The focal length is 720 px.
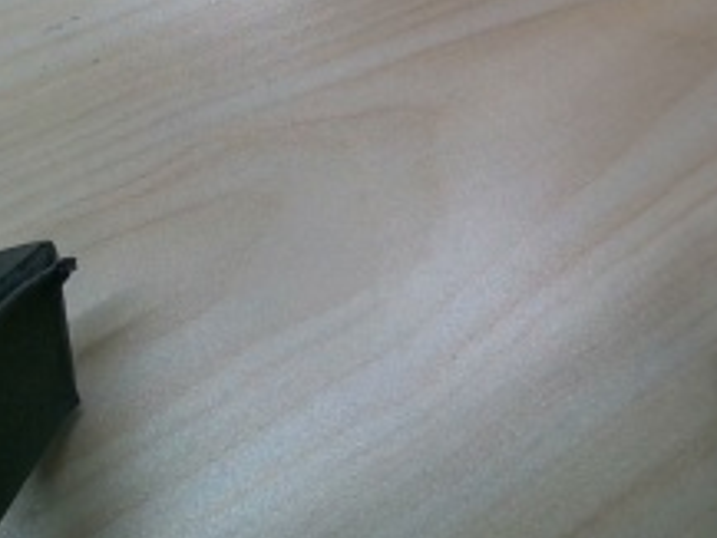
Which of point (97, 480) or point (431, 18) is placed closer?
point (97, 480)

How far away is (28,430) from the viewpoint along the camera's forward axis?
0.077 m

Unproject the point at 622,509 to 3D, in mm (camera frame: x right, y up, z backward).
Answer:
(34, -31, -94)

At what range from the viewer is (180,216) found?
0.358 ft

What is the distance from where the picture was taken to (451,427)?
3.86 inches

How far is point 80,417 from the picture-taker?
0.097 m

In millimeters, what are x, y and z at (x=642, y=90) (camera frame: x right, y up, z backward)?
(48, 30, -120)

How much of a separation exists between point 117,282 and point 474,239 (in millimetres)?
53

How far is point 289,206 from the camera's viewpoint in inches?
4.34

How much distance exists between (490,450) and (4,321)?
0.062 meters

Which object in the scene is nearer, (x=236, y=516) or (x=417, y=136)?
(x=236, y=516)

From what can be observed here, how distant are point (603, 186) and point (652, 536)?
51 mm

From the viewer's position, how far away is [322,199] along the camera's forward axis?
111 millimetres

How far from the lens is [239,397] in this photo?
99mm

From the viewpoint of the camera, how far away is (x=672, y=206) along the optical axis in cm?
11.2

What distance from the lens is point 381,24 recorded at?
0.408 feet

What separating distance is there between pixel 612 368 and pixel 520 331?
0.044 feet

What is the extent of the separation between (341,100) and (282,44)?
16mm

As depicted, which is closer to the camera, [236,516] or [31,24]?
[236,516]

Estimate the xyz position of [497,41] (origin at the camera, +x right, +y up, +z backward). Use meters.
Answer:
(0.024, 0.040, -0.123)
